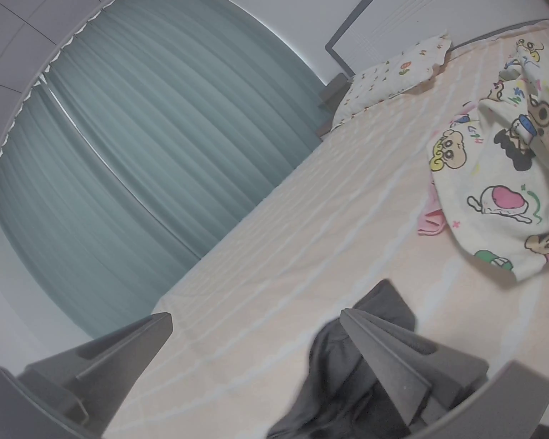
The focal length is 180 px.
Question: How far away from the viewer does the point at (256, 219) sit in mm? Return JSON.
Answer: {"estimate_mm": 770}

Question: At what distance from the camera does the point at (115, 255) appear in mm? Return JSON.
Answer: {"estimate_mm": 1140}

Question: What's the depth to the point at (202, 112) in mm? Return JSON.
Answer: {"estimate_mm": 1141}

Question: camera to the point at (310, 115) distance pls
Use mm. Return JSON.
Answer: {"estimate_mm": 1373}

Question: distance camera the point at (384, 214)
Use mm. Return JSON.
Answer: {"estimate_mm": 250}

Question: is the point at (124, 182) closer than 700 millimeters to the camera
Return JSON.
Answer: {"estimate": false}

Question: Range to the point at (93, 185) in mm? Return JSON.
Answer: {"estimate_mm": 1011}

